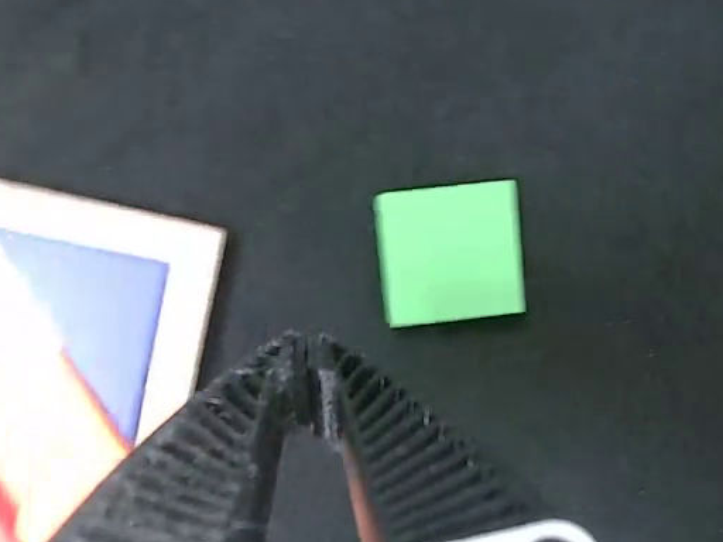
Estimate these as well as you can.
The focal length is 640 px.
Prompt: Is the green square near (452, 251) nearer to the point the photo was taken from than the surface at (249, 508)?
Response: nope

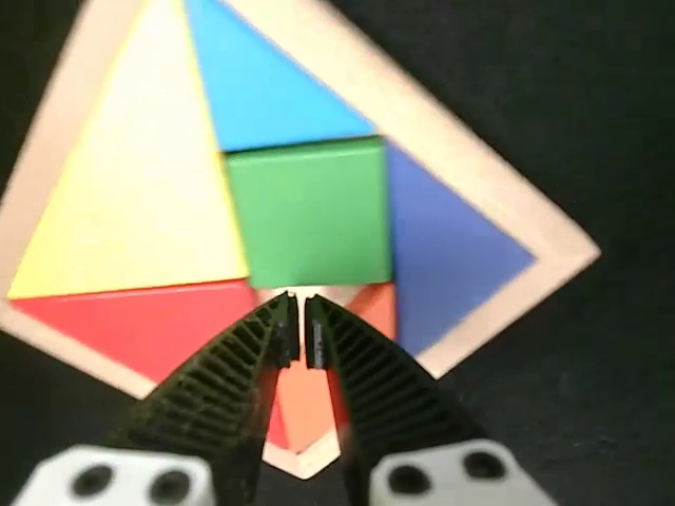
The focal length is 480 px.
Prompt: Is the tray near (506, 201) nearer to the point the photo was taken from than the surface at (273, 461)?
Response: yep

